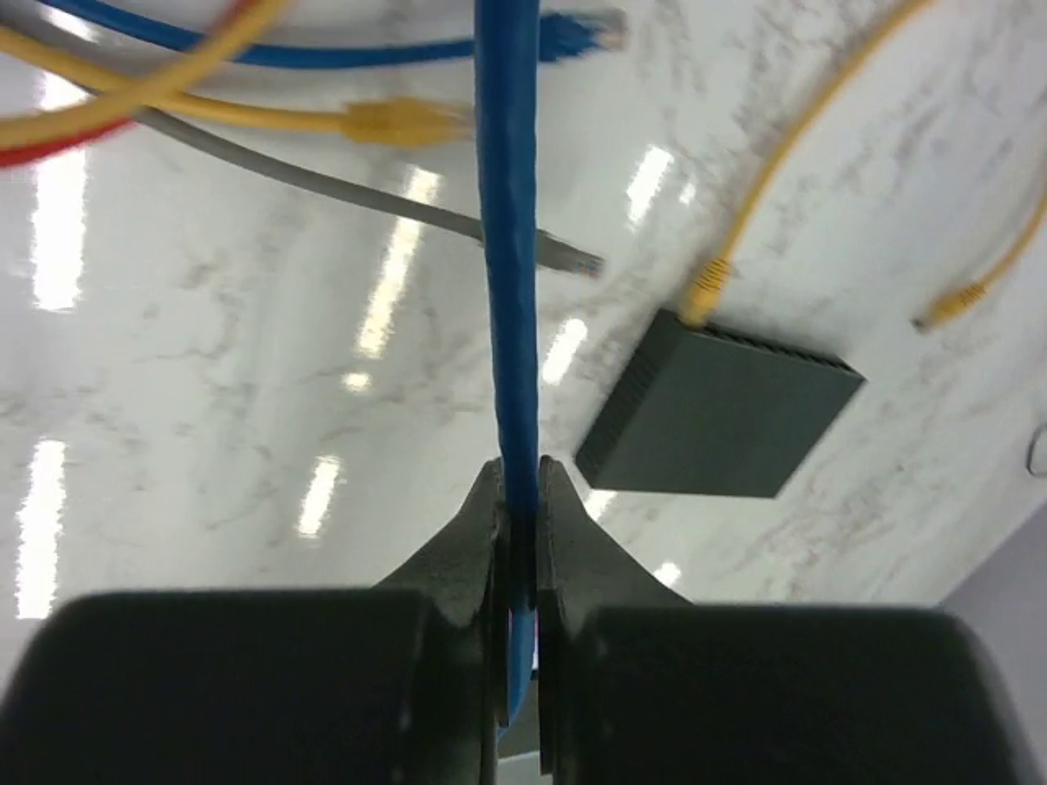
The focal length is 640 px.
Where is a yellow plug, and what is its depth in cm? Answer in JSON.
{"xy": [404, 121], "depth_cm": 19.4}
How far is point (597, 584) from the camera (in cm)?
8.0
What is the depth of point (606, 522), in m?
0.414
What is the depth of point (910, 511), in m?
0.595
